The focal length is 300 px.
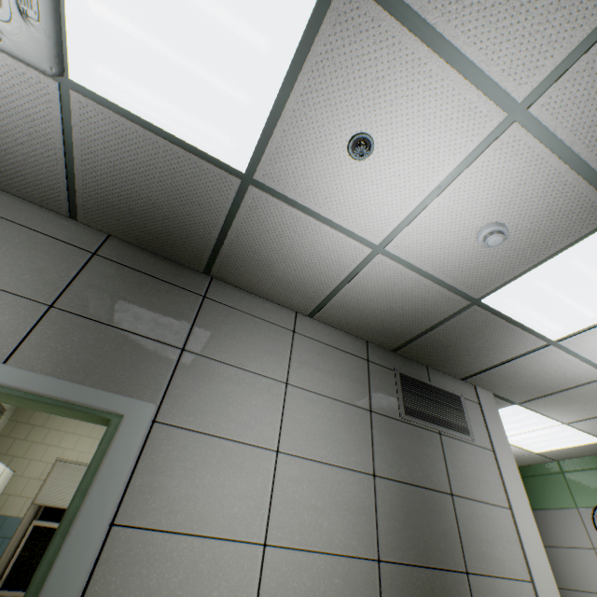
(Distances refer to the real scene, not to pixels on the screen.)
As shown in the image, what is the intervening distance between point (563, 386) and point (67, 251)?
16.0 feet

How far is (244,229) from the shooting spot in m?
2.11

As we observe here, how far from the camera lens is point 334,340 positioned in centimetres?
282

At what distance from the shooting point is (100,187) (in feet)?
6.45

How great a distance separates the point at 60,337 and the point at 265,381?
1.32 m

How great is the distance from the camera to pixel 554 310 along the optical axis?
2.40 m

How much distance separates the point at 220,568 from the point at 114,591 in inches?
18.9

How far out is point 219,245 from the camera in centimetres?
226

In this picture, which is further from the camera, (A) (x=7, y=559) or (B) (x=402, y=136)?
(A) (x=7, y=559)

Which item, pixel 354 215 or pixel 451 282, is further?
pixel 451 282

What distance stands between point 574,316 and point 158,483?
3235mm

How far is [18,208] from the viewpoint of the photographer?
206cm

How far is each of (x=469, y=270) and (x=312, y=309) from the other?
128cm

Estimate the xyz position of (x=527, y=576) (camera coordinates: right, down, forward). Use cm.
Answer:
(186, 226, 242)

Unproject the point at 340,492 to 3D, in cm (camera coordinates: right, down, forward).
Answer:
(29, 134, 206)

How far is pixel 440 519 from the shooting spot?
2326mm

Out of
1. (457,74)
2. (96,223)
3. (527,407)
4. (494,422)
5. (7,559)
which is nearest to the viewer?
(457,74)

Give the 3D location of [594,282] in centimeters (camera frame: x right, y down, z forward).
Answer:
(213, -12, 215)

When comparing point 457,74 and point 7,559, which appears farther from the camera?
point 7,559

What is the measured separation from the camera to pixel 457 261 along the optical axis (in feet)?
6.98

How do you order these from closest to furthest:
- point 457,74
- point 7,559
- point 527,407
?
point 457,74 < point 527,407 < point 7,559

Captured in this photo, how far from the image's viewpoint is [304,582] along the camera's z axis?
169cm

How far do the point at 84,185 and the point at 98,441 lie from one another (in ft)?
17.8
